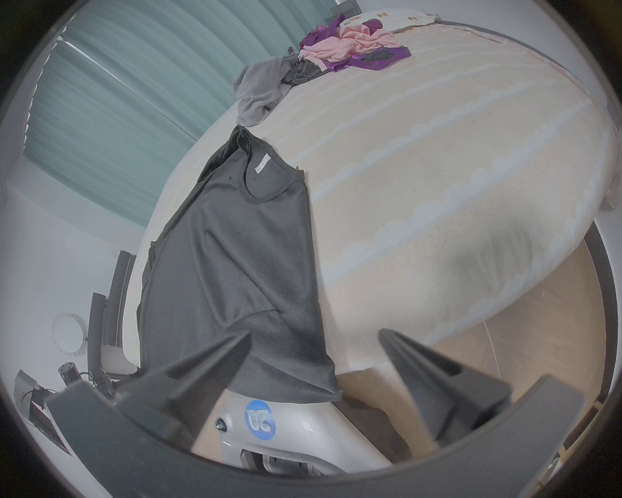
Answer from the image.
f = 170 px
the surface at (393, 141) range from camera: 13.3 centimeters
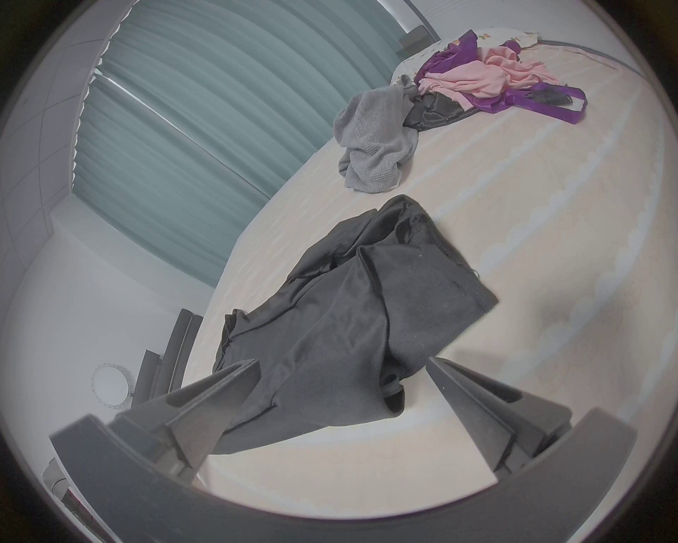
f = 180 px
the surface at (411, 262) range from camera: 14.8 centimeters
